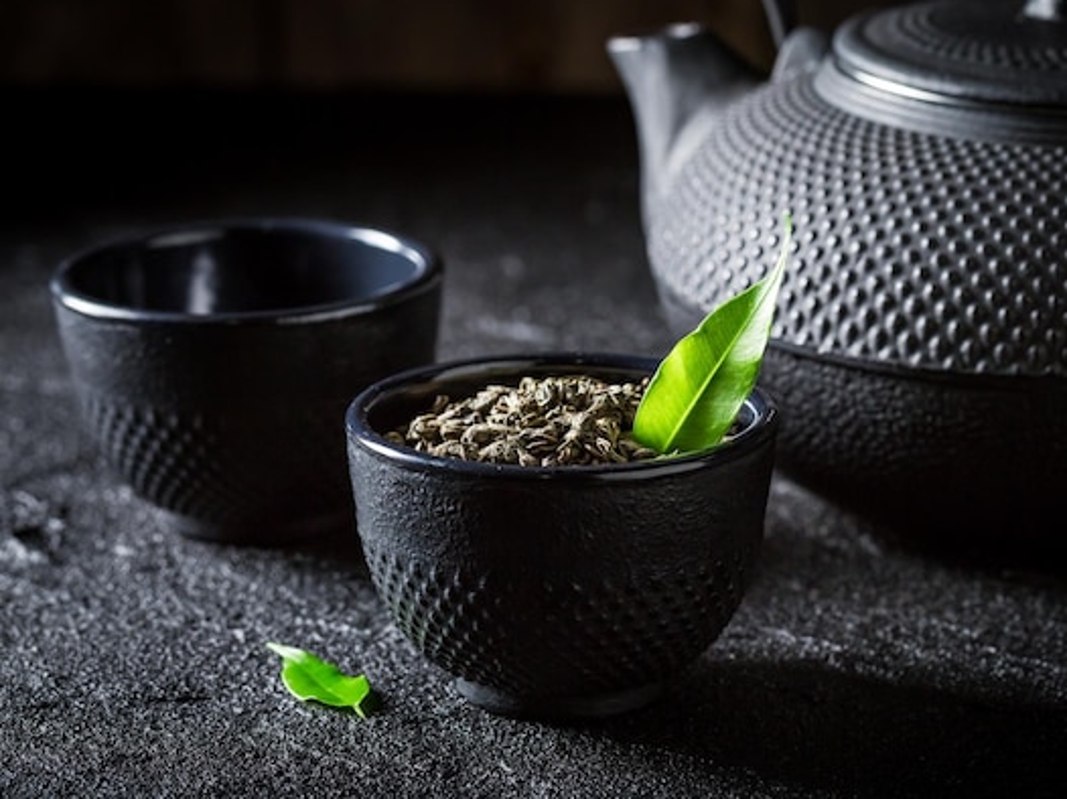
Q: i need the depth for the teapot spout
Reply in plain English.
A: The z-distance from the camera to the teapot spout is 68.5 centimeters.
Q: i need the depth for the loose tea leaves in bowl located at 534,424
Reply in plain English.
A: The z-distance from the camera to the loose tea leaves in bowl located at 534,424 is 54.8 centimeters.
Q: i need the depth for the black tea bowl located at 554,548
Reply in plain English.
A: The z-distance from the camera to the black tea bowl located at 554,548 is 52.3 centimeters.
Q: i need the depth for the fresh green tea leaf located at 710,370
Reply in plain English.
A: The z-distance from the camera to the fresh green tea leaf located at 710,370 is 53.8 centimeters.
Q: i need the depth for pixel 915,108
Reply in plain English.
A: The z-distance from the camera to pixel 915,108 is 61.6 centimeters.
